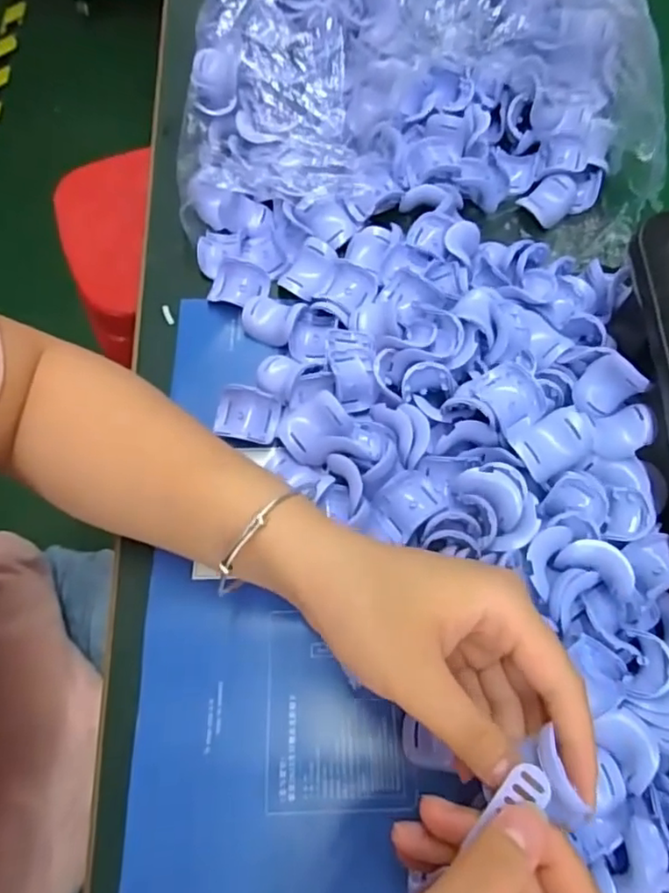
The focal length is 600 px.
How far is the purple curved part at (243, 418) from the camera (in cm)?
35.9
